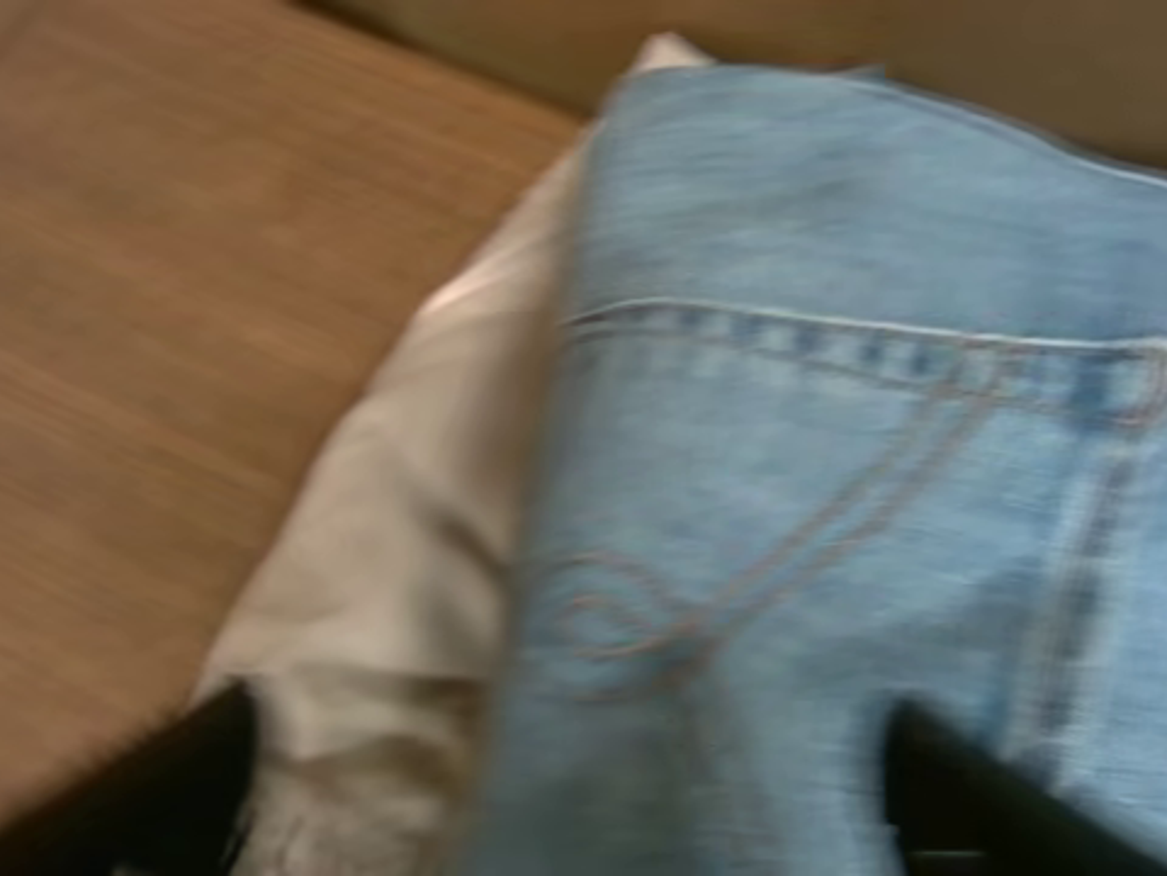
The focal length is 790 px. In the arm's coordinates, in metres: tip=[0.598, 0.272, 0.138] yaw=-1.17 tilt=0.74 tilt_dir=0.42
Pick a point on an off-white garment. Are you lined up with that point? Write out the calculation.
Off-white garment: pixel (404, 560)
Where the gripper would land if it went straight down: (577, 701)
Gap right in the picture ≈ -0.042 m
Gap up in the picture ≈ 0.031 m
Picture right, in the arm's axes = (cos(yaw), sin(yaw)) = (cos(-1.17), sin(-1.17)) = (0.390, -0.921)
Picture up, in the arm's axes = (-sin(yaw), cos(yaw)) = (0.921, 0.390)
Move = gap right * picture right + gap up * picture up = -0.042 * (0.390, -0.921) + 0.031 * (0.921, 0.390) = (0.012, 0.051) m
Target = tip + move = (0.598, 0.272) + (0.012, 0.051) = (0.610, 0.323) m
Length of the move = sqrt(0.012^2 + 0.051^2) = 0.052 m
Lined up (within 0.02 m)? 0.052 >= 0.02, so no
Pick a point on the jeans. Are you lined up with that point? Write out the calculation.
Jeans: pixel (893, 487)
Where the gripper would land if it went straight down: (577, 701)
Gap right in the picture ≈ 0.063 m
Gap up in the picture ≈ 0.042 m
Picture right, in the arm's axes = (cos(yaw), sin(yaw)) = (cos(-1.17), sin(-1.17)) = (0.390, -0.921)
Picture up, in the arm's axes = (-sin(yaw), cos(yaw)) = (0.921, 0.390)
Move = gap right * picture right + gap up * picture up = 0.063 * (0.390, -0.921) + 0.042 * (0.921, 0.390) = (0.063, -0.042) m
Target = tip + move = (0.598, 0.272) + (0.063, -0.042) = (0.661, 0.230) m
Length of the move = sqrt(0.063^2 + (-0.042)^2) = 0.076 m
Lined up (within 0.02 m)? 0.076 >= 0.02, so no
